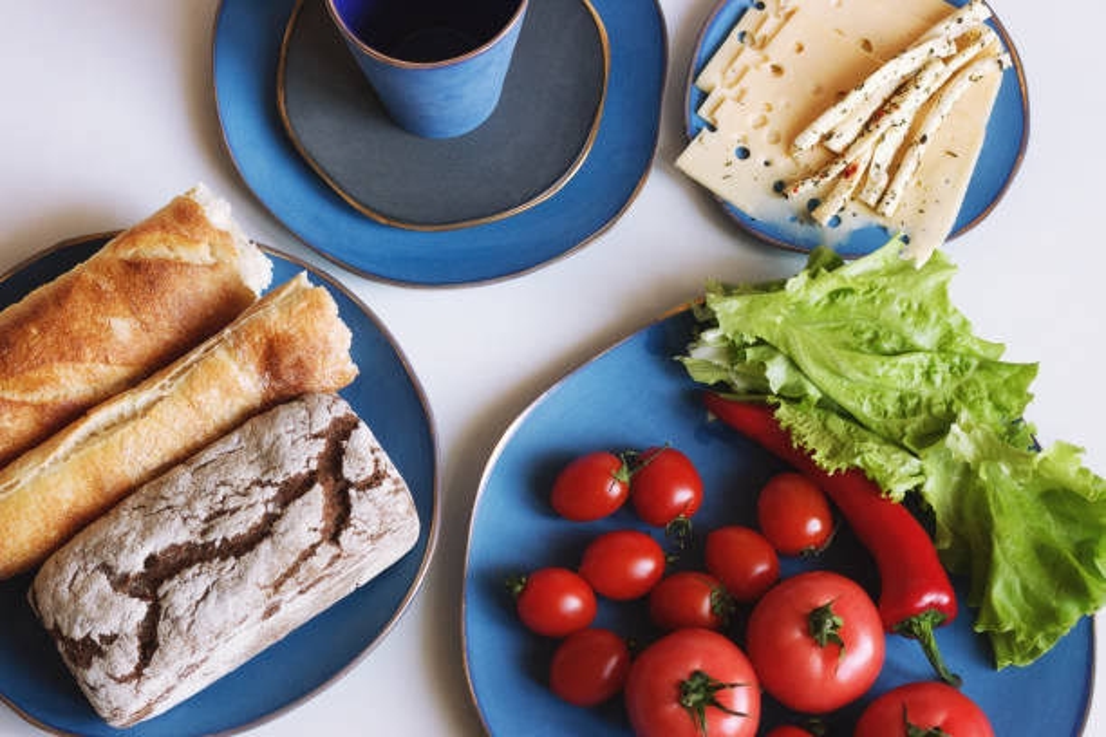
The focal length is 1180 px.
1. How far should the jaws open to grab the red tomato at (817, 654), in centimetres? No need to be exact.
Best guess: 6 cm.
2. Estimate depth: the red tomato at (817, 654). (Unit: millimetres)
About 519 mm from the camera.
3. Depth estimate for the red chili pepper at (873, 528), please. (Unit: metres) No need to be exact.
I'd estimate 0.55 m.
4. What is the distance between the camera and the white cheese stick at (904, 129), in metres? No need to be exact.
It's roughly 0.61 m from the lens.
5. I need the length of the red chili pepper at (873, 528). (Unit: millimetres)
It's about 174 mm long.
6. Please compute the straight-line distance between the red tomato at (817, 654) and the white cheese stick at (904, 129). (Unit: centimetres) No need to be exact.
Best guess: 27 cm.
